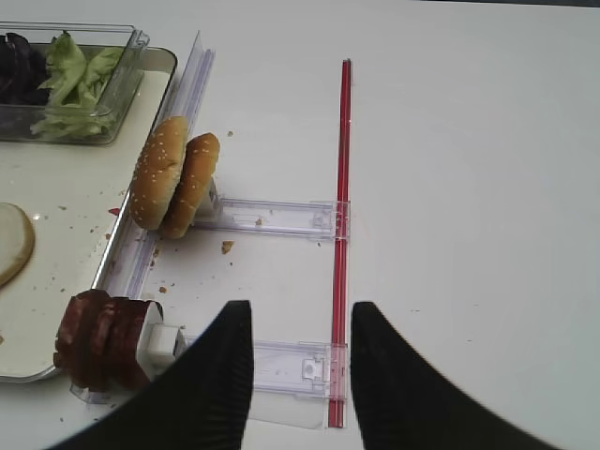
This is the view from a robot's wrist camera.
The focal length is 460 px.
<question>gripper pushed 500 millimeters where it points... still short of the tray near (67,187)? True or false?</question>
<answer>false</answer>
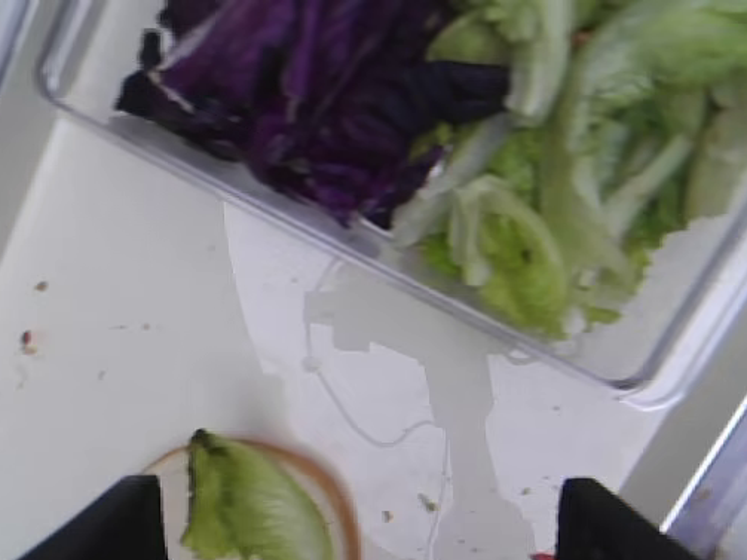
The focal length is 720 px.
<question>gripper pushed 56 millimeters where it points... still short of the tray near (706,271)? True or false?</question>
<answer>true</answer>
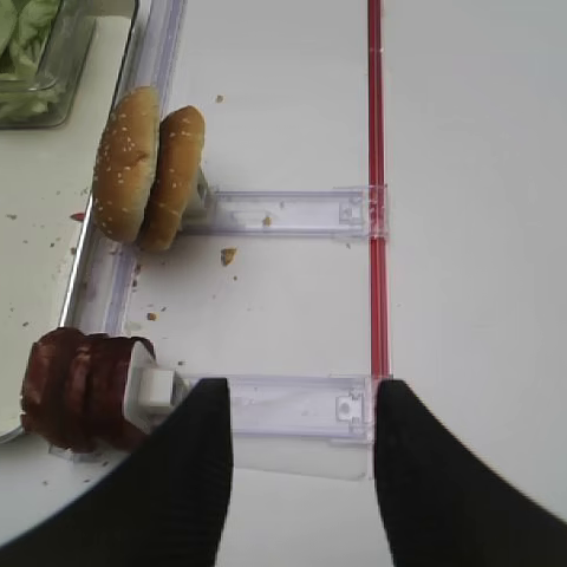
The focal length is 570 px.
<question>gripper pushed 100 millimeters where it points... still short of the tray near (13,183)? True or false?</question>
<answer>true</answer>
